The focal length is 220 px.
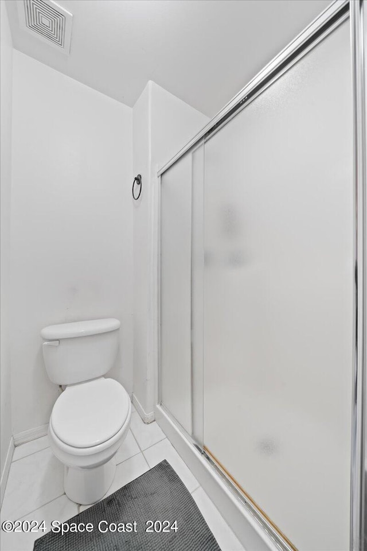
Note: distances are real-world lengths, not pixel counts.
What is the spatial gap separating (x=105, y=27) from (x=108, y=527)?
236cm

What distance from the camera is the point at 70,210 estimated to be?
146 cm

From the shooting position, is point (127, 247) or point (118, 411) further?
point (127, 247)

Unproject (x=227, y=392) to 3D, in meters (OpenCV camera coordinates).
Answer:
(0.19, 0.51, 0.95)

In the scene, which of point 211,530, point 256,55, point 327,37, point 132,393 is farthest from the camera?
point 132,393

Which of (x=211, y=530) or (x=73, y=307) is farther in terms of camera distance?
(x=73, y=307)

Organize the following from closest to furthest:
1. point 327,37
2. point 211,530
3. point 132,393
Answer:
point 327,37 < point 211,530 < point 132,393

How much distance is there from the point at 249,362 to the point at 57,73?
2041 millimetres

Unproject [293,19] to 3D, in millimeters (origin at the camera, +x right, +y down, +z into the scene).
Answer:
(551, -1278, 1094)

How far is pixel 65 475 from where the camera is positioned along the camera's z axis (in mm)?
1086

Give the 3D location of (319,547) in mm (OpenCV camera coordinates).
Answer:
(396, 792, 638)

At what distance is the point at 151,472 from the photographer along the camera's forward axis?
1156 millimetres

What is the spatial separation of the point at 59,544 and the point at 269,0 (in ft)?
8.18

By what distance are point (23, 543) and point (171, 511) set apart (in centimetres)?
59

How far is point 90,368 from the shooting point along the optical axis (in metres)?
1.34

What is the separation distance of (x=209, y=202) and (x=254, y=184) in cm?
29

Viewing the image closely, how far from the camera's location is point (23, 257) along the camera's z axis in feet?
4.32

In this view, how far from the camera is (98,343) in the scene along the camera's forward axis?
53.9 inches

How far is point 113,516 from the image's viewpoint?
96 cm

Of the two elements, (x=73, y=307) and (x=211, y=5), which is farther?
(x=73, y=307)

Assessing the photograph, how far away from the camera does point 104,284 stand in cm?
159

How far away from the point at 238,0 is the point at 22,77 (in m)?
1.26

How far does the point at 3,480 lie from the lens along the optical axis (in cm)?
104
